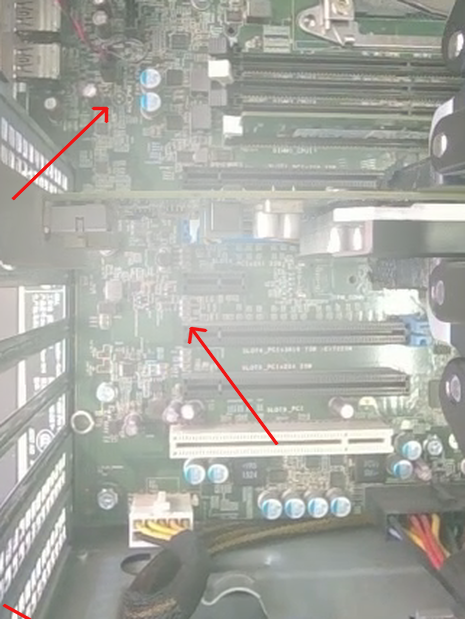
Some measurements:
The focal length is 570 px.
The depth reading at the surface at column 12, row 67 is 20.0 cm.
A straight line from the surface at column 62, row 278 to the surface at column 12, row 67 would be 8.0 cm long.
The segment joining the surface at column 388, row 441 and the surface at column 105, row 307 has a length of 12.1 cm.
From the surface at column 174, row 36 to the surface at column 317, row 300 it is 12.2 cm.
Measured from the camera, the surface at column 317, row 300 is 23.3 cm away.
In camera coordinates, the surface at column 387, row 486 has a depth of 23.5 cm.
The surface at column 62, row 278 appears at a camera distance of 20.9 cm.
